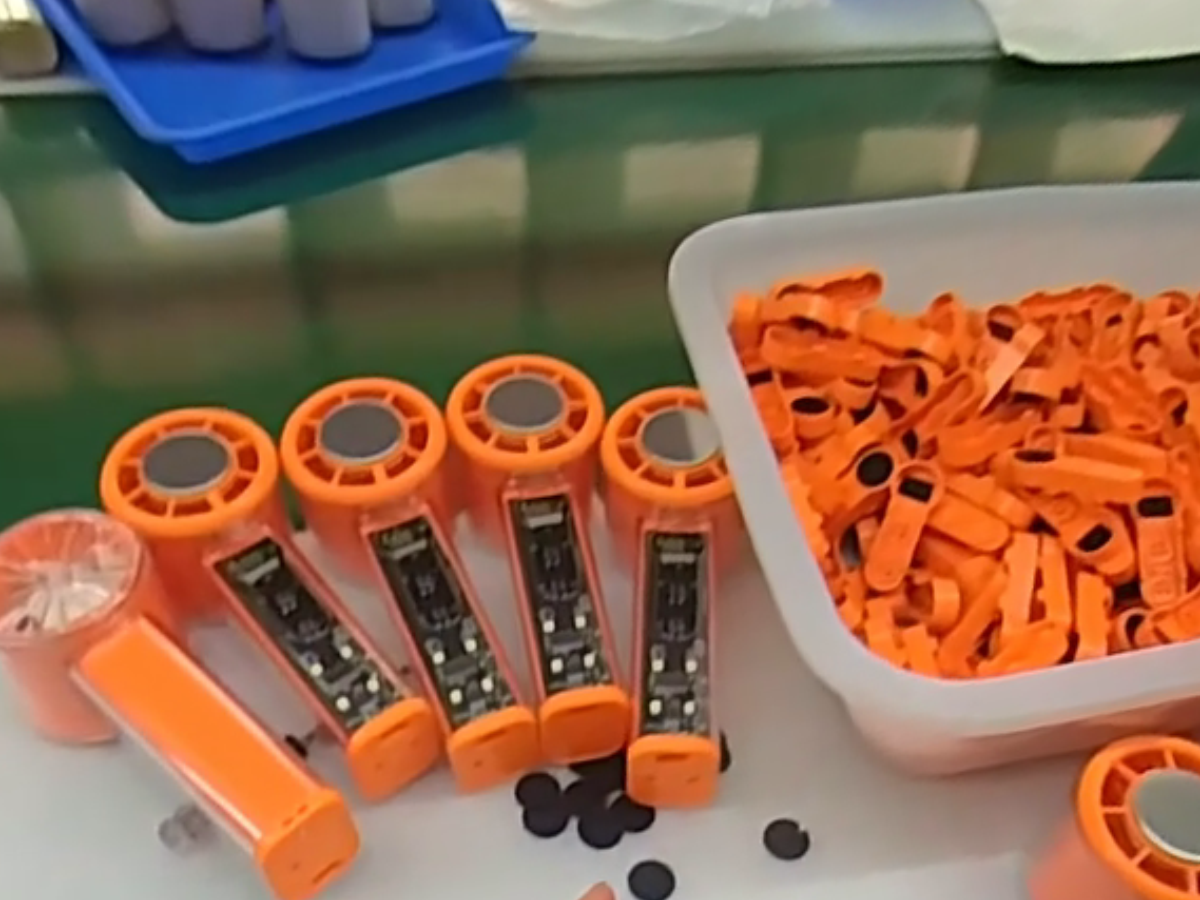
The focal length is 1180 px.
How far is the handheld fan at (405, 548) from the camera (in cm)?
41.8
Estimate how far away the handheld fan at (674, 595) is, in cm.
41.7
